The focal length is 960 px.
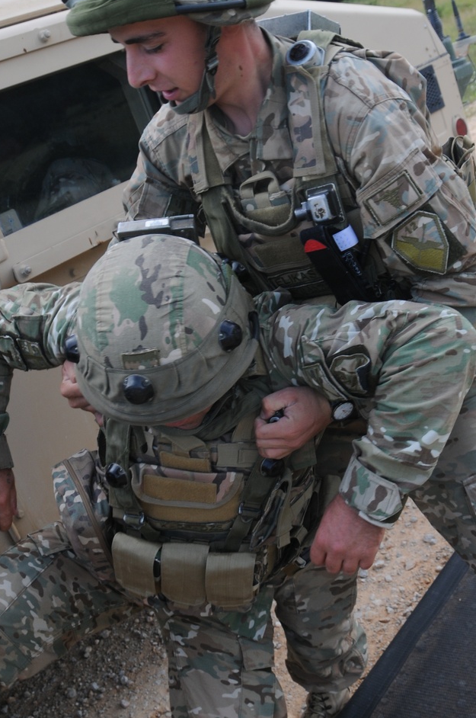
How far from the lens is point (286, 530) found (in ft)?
7.62

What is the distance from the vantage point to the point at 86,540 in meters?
2.43

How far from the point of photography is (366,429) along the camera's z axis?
2.39 meters

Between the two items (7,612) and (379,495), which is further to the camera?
(7,612)

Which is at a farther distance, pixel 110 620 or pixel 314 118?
pixel 110 620

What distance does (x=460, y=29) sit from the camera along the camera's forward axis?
319 inches

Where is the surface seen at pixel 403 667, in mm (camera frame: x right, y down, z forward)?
(543, 1012, 3094)

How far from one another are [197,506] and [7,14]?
177cm

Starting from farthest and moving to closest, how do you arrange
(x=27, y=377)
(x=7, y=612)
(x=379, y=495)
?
(x=27, y=377), (x=7, y=612), (x=379, y=495)

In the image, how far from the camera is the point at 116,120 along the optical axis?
3300 mm

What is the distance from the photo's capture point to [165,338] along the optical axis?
2074 mm

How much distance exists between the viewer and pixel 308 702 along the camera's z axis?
3.00 m

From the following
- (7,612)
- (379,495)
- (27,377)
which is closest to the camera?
(379,495)

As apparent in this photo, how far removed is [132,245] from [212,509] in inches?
25.3

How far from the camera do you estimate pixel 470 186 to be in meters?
2.74

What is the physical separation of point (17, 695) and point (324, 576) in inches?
56.9

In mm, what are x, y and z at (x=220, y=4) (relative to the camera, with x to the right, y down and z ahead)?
(-38, -786, 2180)

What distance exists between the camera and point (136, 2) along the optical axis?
2.13 m

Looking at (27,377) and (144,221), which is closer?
(144,221)

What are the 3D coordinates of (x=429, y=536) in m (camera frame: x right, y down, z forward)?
(0.80, 0.74, 3.95)

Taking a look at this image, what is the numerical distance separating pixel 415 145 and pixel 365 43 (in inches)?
96.2

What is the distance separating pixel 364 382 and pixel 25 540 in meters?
1.10

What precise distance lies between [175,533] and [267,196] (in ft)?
2.83
